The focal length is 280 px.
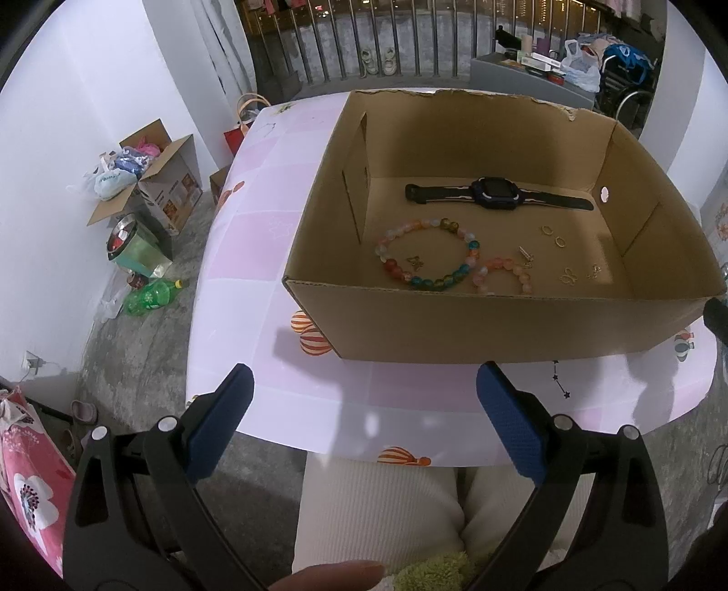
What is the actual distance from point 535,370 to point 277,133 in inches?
20.10

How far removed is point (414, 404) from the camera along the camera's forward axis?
0.608 ft

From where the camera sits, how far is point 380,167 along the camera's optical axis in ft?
0.986

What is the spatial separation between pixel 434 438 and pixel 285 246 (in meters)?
0.224

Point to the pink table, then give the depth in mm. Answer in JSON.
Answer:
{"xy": [255, 254], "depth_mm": 278}

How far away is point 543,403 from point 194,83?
139.3cm

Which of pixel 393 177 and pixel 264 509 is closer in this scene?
pixel 393 177

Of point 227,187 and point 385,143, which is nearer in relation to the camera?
point 385,143

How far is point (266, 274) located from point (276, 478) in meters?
0.567

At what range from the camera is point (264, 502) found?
0.511m

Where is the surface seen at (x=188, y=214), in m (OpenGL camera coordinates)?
(-0.833, 0.353, -1.085)

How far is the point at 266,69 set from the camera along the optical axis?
1.646 metres

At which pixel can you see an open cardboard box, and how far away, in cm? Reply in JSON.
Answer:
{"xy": [477, 328], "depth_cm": 13.1}

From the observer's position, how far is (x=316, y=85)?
1784mm

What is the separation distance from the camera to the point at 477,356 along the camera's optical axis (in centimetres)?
17.4

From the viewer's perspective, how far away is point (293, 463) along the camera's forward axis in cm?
56.6

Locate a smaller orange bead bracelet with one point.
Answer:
(504,276)

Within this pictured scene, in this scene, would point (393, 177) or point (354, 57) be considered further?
point (354, 57)

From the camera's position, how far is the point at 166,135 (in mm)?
860

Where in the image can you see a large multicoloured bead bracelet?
(427, 254)

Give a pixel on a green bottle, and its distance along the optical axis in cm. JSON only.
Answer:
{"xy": [150, 296], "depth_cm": 79.8}

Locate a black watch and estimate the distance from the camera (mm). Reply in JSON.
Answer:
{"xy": [497, 194], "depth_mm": 259}

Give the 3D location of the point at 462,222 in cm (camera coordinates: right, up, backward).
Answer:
(9.6, 6.7, -26.3)
